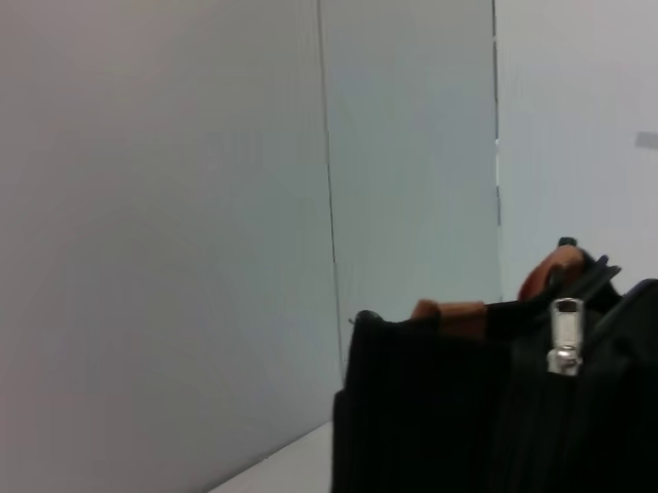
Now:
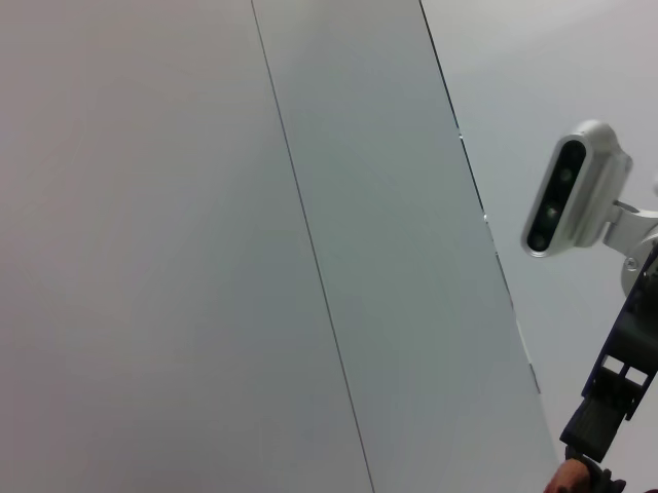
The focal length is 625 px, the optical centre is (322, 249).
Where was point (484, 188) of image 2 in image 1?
out of view
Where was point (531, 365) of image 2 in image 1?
[498, 189]
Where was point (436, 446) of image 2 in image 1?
[396, 238]
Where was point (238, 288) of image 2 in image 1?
[235, 25]
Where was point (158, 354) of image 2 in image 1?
[144, 75]
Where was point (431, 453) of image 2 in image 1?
[390, 243]
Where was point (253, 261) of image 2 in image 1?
[255, 0]
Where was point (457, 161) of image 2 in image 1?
out of view
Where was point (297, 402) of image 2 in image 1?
[278, 164]
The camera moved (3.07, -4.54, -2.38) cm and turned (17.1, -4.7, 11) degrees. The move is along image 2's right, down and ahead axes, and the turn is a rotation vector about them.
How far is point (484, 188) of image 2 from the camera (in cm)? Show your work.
Match in image 1: out of view, so can't triangulate
Estimated depth ≈ 95.5 cm
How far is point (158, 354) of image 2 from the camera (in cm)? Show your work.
Match in image 1: (144, 75)
Lens distortion: small
With the camera's turn undone = (144, 75) rotated by (-17.1, 4.7, -11) degrees = (192, 297)
Shift in y = 297 - 354 = -57 px
Pixels from centre = 297 - 249 = 48 px
Depth = (focal length × move down - pixels from centre × move ahead) / shift = (625 × (-4.54) - 48 × (-2.38)) / (-57) = (-2837.5 - (-114.24)) / (-57) = -2723.26 / (-57) = 47.8 cm
